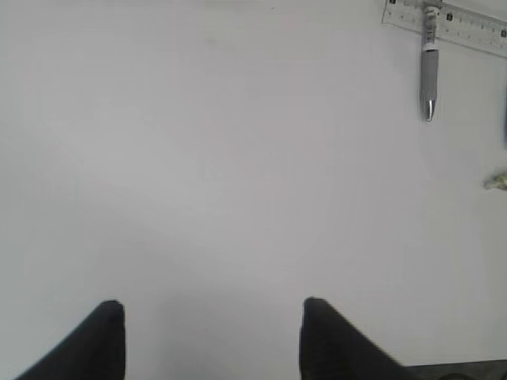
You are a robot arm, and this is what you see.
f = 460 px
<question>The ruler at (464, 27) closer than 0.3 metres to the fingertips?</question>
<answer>No</answer>
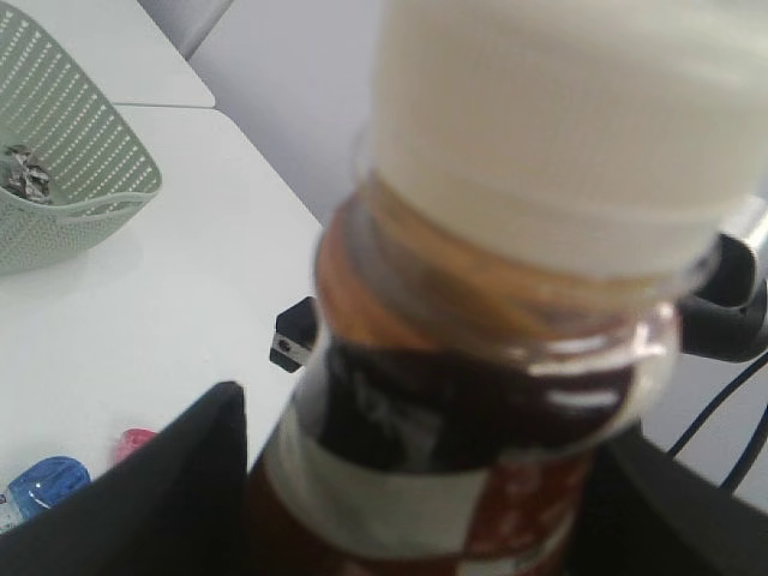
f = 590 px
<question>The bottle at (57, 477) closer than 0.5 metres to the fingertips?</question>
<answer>Yes</answer>
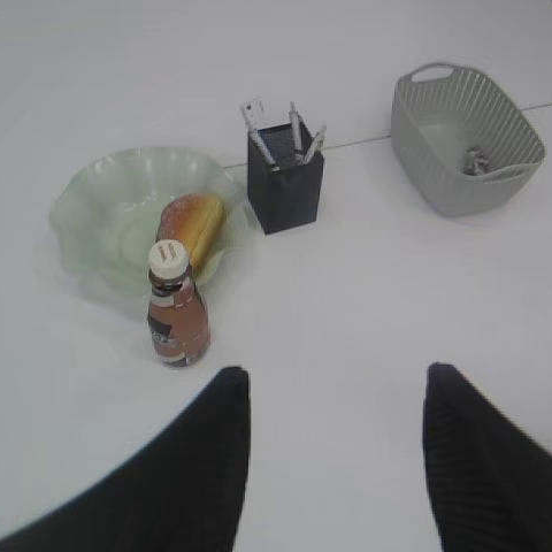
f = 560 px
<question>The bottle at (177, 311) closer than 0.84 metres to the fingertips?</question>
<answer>Yes</answer>
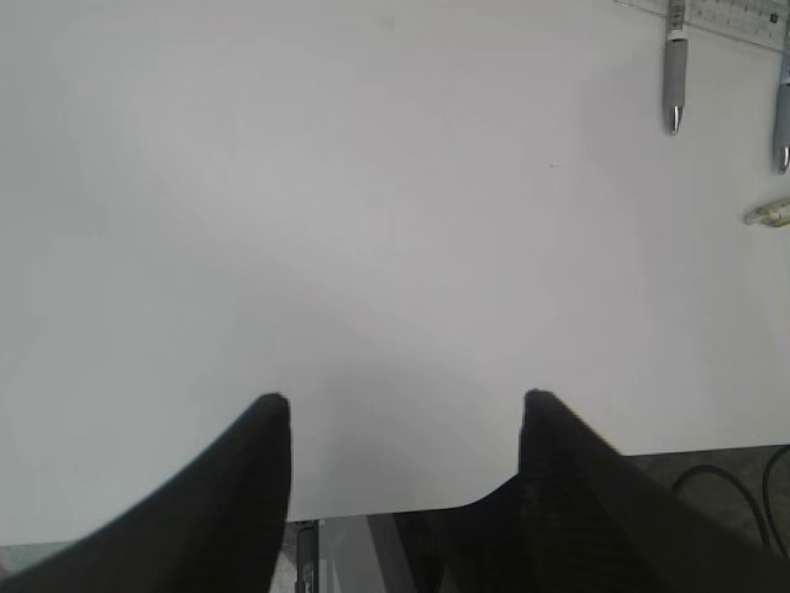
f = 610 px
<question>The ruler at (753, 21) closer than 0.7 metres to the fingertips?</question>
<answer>Yes</answer>
